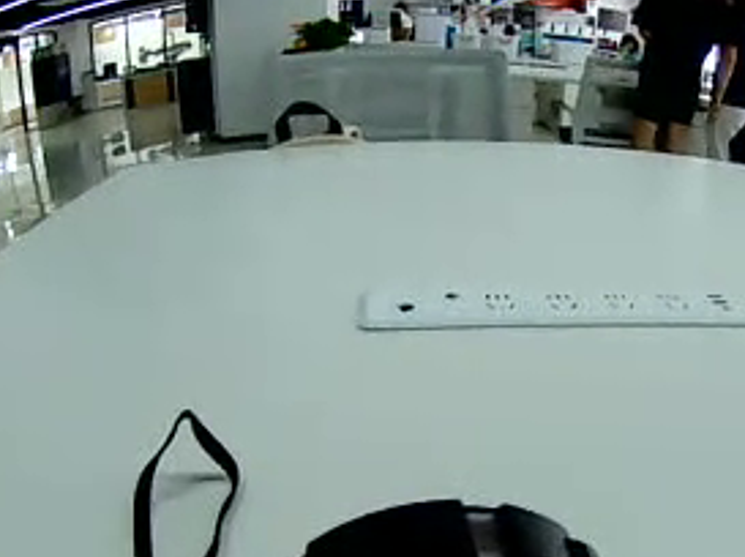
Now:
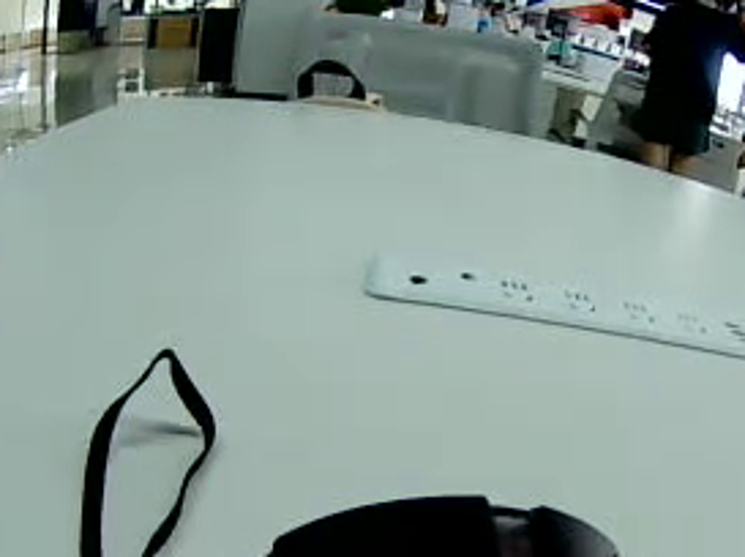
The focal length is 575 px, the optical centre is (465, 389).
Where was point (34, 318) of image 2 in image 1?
[65, 398]
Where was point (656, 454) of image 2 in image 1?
[641, 432]
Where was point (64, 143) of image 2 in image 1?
[60, 227]
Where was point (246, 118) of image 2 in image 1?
[231, 172]
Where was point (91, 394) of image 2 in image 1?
[128, 458]
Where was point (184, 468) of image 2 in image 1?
[216, 508]
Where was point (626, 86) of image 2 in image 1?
[603, 66]
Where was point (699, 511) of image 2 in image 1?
[686, 479]
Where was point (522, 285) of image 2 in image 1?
[505, 295]
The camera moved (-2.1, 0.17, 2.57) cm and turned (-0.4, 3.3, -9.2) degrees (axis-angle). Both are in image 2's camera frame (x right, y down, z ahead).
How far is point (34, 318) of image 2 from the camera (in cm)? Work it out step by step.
Match in image 1: (65, 398)
Lens distortion: too large to triangulate
Depth ≈ 23.4 cm
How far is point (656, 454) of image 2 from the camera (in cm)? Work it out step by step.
Match in image 1: (641, 432)
Lens distortion: too large to triangulate
Depth ≈ 25.1 cm
